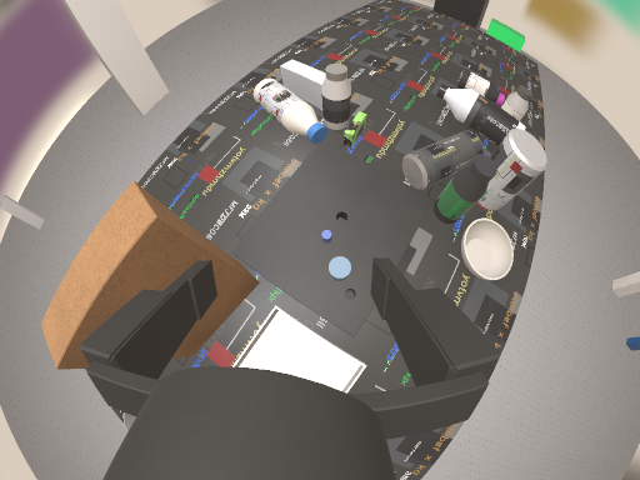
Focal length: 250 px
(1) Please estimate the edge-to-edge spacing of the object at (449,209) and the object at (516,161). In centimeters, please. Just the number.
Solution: 4
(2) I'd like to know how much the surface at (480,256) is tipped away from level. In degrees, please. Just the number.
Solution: 0
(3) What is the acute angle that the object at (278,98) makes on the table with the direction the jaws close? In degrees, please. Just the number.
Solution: 53
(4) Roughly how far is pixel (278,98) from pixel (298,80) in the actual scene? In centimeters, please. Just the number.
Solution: 7
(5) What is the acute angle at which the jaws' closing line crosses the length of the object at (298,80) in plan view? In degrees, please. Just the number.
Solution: 45
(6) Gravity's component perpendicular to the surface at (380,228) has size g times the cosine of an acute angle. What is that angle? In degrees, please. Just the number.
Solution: 0
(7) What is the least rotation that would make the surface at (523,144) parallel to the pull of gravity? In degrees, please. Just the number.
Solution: 89
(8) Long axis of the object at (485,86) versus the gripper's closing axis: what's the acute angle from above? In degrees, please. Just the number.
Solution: 34
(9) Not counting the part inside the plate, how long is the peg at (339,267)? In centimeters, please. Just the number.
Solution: 2
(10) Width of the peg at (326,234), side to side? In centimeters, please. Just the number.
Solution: 1
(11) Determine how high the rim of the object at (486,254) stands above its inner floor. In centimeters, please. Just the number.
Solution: 3
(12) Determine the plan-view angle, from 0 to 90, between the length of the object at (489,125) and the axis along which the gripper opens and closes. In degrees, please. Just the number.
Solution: 40
